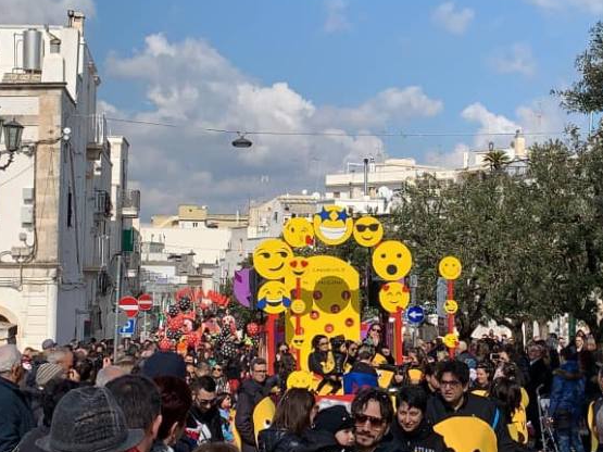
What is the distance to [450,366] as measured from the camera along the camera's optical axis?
8.94 metres

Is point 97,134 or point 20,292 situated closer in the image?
point 20,292

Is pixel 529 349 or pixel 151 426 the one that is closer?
pixel 151 426

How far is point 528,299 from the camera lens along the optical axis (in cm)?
3257

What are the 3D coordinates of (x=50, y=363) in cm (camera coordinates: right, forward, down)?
(-190, 948, 104)

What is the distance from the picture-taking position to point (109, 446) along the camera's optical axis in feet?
13.2

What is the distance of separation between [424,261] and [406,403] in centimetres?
3743

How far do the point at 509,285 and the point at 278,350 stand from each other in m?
12.7

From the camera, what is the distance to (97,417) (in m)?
4.06

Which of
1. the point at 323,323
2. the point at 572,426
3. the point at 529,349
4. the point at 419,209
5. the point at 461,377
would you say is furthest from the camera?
the point at 419,209

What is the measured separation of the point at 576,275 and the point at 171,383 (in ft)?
80.3

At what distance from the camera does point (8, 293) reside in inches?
1433

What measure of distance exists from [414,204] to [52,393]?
3939cm

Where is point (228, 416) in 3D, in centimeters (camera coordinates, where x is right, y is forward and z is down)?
(-80, 1385, 211)

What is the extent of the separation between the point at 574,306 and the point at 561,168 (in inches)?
158

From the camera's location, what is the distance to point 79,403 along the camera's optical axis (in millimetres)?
4098

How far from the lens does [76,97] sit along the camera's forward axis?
146 ft

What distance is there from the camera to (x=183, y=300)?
191 ft

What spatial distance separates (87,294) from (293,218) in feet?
68.6

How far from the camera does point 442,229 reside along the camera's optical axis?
4432cm

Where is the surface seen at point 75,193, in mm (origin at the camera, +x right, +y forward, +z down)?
(-7583, 42079, -1076)

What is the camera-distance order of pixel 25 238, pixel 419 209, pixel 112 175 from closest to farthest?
pixel 25 238 → pixel 419 209 → pixel 112 175

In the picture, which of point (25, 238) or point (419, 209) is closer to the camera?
point (25, 238)
